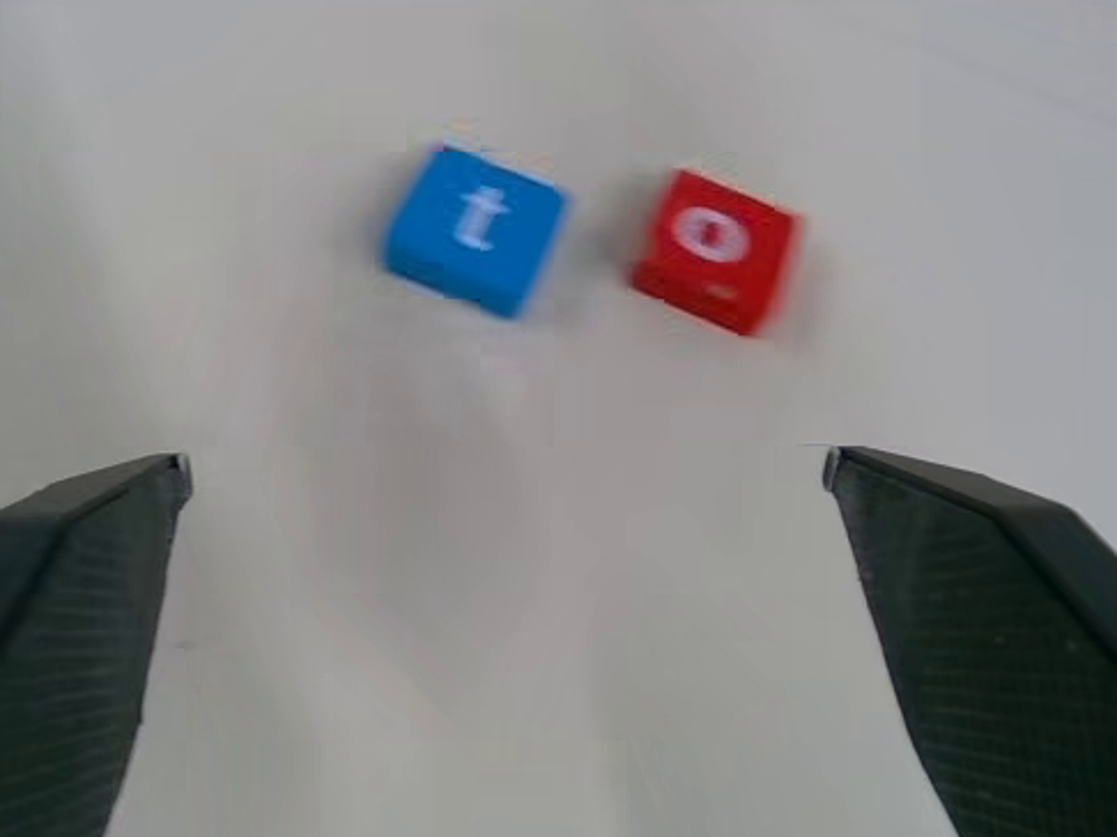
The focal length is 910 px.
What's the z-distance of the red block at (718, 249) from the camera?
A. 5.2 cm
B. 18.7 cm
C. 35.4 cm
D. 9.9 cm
B.
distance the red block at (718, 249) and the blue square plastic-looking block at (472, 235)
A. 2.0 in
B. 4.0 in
A.
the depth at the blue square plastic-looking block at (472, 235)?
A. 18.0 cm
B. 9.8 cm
A.
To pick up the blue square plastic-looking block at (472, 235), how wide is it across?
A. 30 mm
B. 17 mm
A.
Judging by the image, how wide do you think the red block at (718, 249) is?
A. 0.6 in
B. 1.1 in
B.
